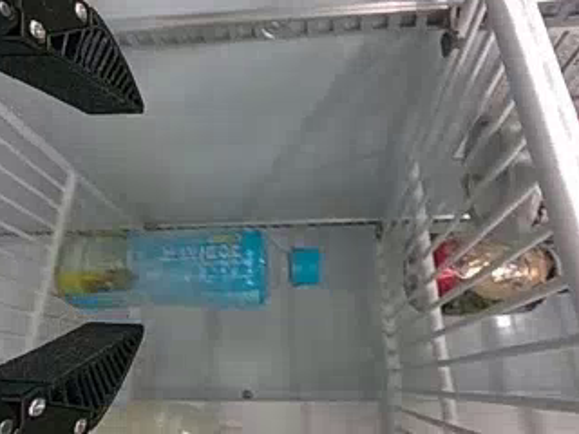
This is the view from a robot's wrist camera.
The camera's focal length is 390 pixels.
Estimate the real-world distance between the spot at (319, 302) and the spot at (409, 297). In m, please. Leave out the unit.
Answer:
0.165
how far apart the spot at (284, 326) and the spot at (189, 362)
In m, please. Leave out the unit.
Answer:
0.116
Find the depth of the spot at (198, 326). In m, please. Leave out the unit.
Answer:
0.458
